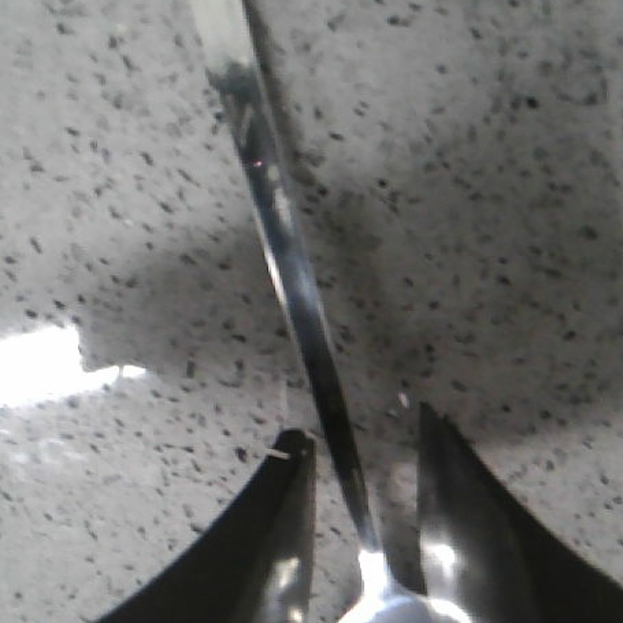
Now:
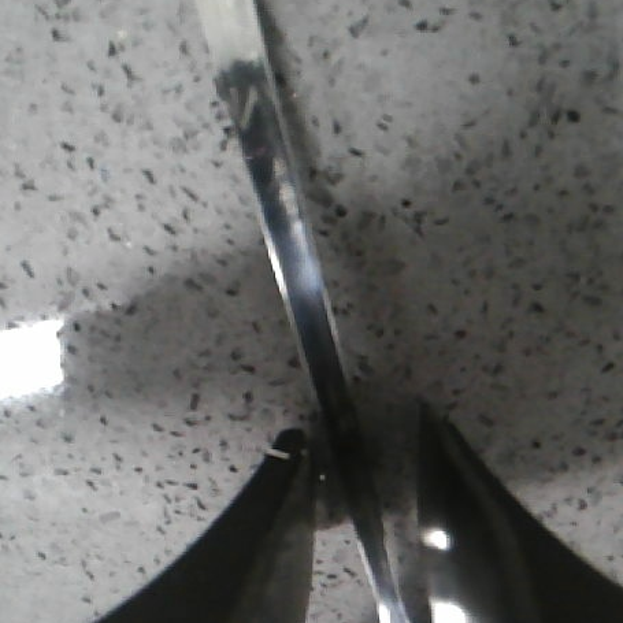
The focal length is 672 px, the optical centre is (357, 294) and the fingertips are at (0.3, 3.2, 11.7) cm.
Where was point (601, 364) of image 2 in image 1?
[563, 333]
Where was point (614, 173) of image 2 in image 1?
[570, 155]
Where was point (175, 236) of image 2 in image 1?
[172, 214]
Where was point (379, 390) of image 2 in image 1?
[361, 359]
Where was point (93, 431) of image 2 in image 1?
[96, 398]
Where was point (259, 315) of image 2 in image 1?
[249, 288]
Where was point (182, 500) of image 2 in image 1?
[180, 463]
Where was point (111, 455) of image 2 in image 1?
[113, 420]
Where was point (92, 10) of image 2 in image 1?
[94, 6]
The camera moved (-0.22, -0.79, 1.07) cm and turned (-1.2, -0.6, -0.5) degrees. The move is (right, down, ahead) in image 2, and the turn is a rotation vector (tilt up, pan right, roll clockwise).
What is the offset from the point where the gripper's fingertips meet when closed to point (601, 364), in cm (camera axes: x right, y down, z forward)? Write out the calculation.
Match in image 1: (563, 333)
Lens distortion: small
Corrected for the turn = (563, 333) rotated by (1.2, 0.6, 0.5) degrees = (570, 321)
Parallax in y = 321 - 364 = -43 px
Pixels from centre = 321 - 294 = 27 px
Depth = (focal length * move down - pixels from centre * move ahead) / parallax = (672 * (-0.79) - 27 * 1.07) / (-43) = (-530.88 - 28.89) / (-43) = -559.77 / (-43) = 13.0 cm
Right of the camera = (x - centre x) * depth / focal length = (601 - 357) * 13.0 / 672 = 4.7 cm
Down from the camera = (y - centre y) * depth / focal length = (364 - 294) * 13.0 / 672 = 1.4 cm
From the fingertips = (right, down, depth) - fingertips = (4.7, 1.4, 13.0) - (0.3, 3.2, 11.7) = (4.4, -1.8, 1.3) cm
Between the fingers? no
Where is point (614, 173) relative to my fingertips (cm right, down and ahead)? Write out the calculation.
Match in image 1: (570, 155)
Lens distortion: small
Corrected for the turn = (570, 155) rotated by (1.2, 0.6, 0.5) degrees = (580, 142)
Parallax in x = 580 - 614 = -34 px
Pixels from centre = 580 - 357 = 223 px
Depth = (focal length * move right - pixels from centre * move ahead) / parallax = (672 * (-0.22) - 223 * 1.07) / (-34) = (-147.84 - 238.61) / (-34) = -386.45 / (-34) = 11.4 cm
Right of the camera = (x - centre x) * depth / focal length = (614 - 357) * 11.4 / 672 = 4.4 cm
Down from the camera = (y - centre y) * depth / focal length = (173 - 294) * 11.4 / 672 = -2.1 cm
From the fingertips = (right, down, depth) - fingertips = (4.4, -2.1, 11.4) - (0.3, 3.2, 11.7) = (4.1, -5.3, -0.3) cm
Between the fingers? no
